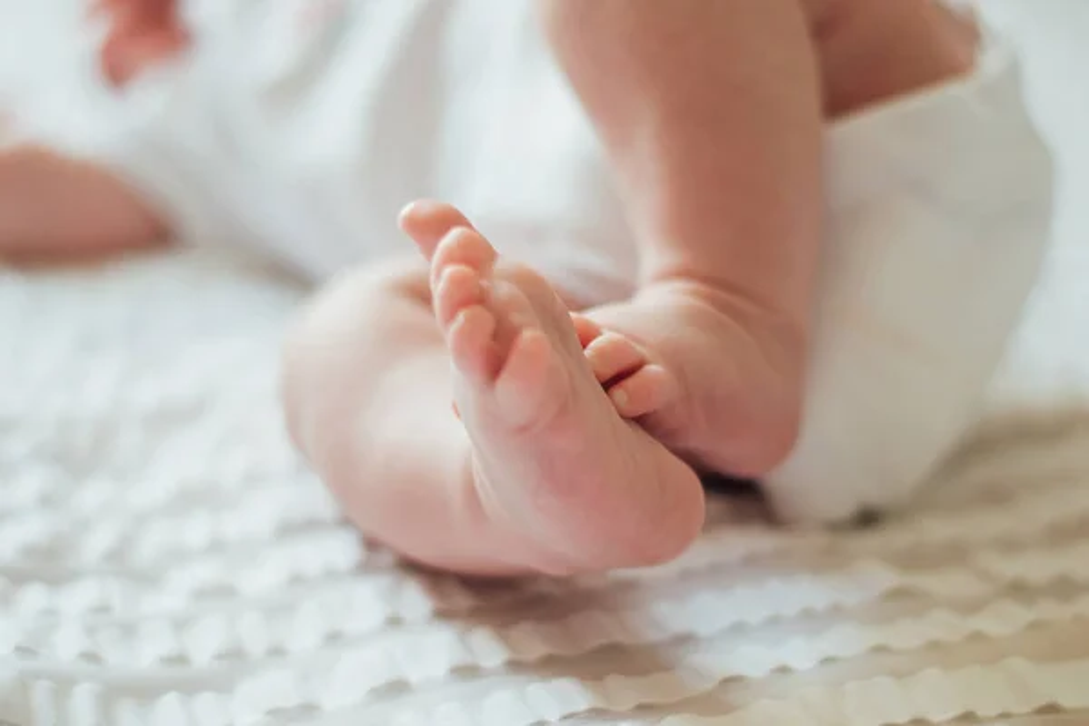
The distance from the camera to the white diaper at (915, 287) comes out to 18.7 inches.
Measured from the camera, the spot at (735, 49) sits behind the spot at (652, 525) by 2.4 inches.
The z-distance from the camera to the spot at (808, 574) is 17.6 inches.
The distance from the camera to the spot at (400, 42) is 23.3 inches.
The distance of the spot at (652, 525) from the white diaper at (915, 287) is about 5.2 inches.
